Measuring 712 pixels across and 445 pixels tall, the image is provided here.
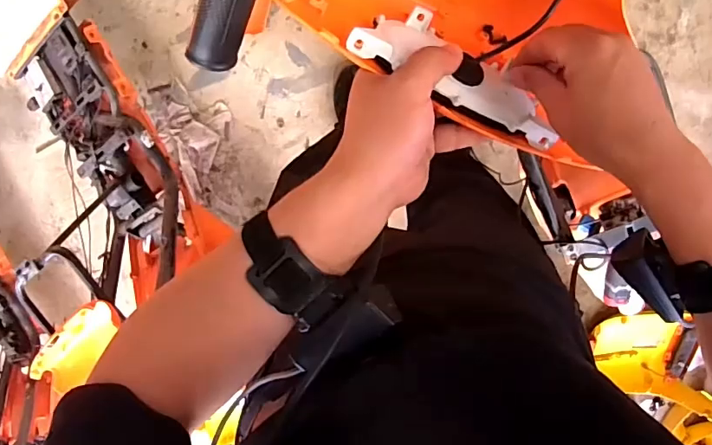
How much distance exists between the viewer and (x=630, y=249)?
0.334 m

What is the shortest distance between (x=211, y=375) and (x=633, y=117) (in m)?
0.291

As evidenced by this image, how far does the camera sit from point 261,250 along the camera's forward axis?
305mm

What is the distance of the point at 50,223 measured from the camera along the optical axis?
142.7 cm

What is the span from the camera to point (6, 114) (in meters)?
1.279

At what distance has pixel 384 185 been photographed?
1.017 feet

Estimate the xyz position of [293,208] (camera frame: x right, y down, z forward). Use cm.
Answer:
(-3.7, -0.8, 31.0)

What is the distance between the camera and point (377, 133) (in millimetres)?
303

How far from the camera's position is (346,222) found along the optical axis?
304 mm

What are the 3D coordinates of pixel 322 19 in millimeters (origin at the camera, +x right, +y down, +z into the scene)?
(-23, -134, 334)

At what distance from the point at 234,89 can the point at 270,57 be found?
0.115 meters

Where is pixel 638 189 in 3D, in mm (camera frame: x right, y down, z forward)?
(165, -18, 280)

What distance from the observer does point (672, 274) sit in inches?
12.06

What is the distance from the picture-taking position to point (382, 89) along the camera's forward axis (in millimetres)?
309
